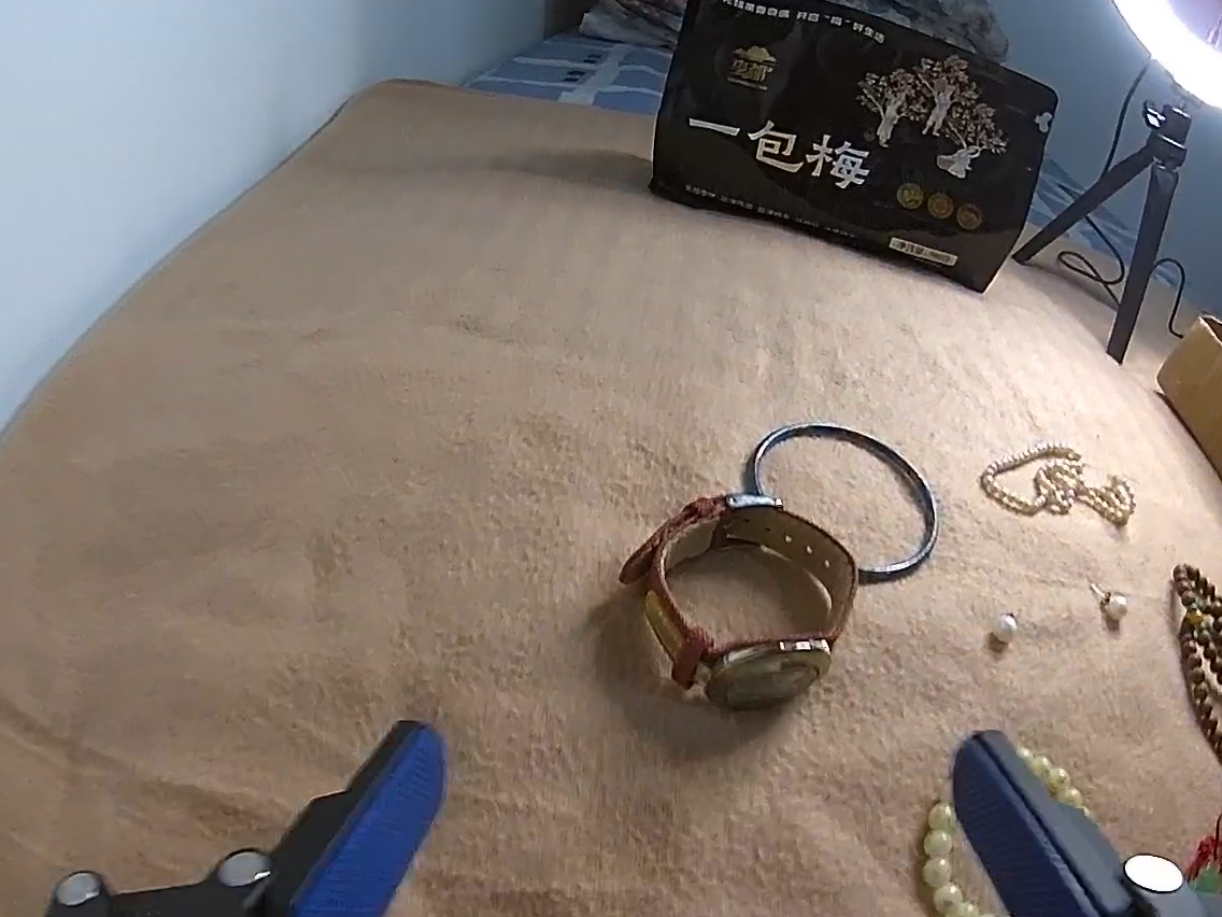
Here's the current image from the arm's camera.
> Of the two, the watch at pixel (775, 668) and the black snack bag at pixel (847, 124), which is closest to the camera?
the watch
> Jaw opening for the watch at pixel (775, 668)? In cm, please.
5.7 centimeters
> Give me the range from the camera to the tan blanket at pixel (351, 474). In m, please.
0.185 meters
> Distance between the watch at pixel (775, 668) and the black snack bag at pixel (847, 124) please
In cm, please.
33.6 centimeters
